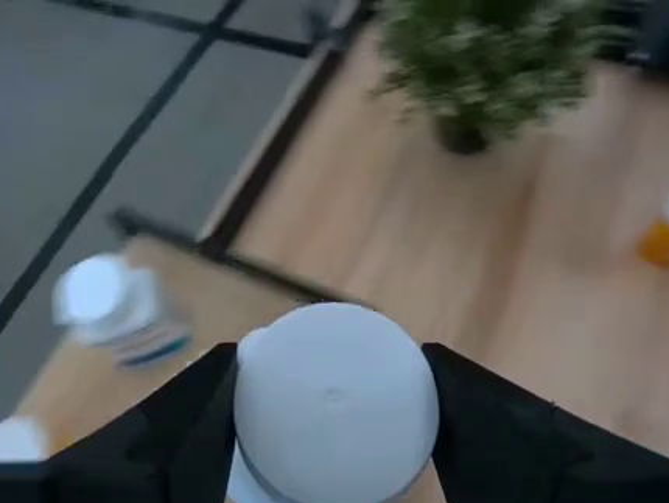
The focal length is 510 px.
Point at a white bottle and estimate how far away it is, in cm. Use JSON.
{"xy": [335, 408], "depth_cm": 8.8}
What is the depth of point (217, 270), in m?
0.351
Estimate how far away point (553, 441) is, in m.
0.065
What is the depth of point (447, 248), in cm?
49.1
